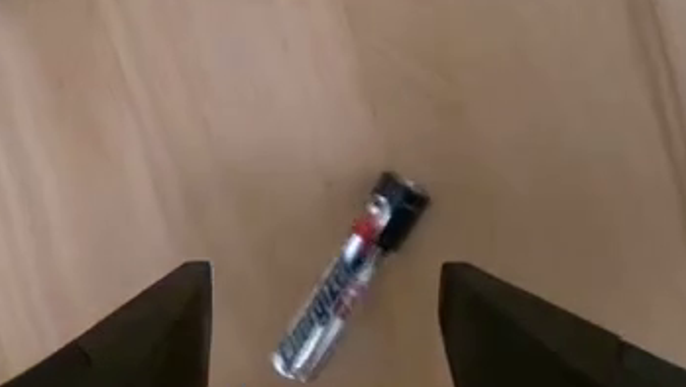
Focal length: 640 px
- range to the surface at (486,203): 12.4cm
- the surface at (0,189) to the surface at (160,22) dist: 5.2cm
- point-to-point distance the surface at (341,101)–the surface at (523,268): 4.7cm
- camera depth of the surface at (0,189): 13.4cm
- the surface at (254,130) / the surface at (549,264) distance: 6.2cm
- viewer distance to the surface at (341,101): 12.4cm
